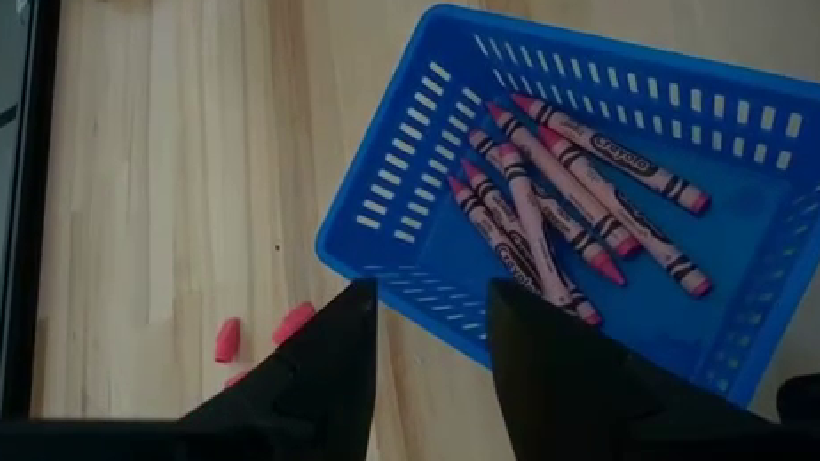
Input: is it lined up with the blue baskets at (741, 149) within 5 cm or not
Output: no
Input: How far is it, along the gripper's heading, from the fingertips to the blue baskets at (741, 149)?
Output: 9.6 cm
